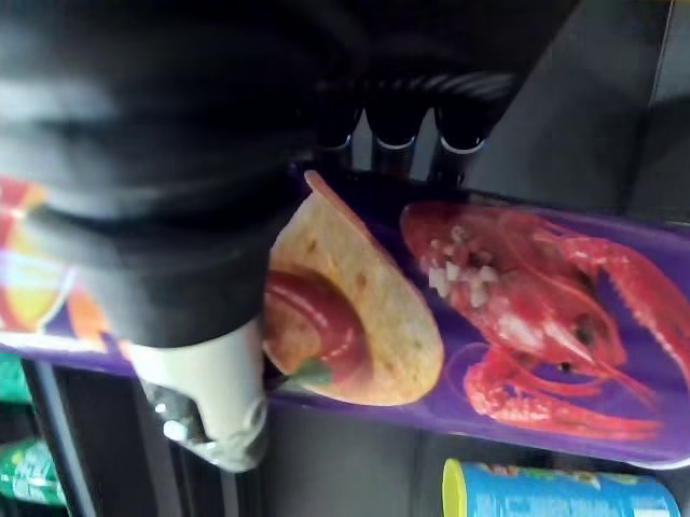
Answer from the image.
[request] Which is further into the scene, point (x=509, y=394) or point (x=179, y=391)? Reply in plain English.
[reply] Point (x=509, y=394) is deeper.
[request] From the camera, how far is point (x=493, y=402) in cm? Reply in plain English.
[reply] Close to 8.9 cm.
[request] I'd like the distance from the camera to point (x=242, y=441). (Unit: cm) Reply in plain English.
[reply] Point (x=242, y=441) sits about 7.5 cm away.
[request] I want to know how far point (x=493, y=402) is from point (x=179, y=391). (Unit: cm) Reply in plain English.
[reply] Around 7.8 cm, point to point.
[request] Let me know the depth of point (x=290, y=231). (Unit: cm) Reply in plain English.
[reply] It's roughly 8.5 cm from the lens.
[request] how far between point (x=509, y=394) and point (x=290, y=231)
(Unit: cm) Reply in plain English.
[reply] approx 7.3 cm
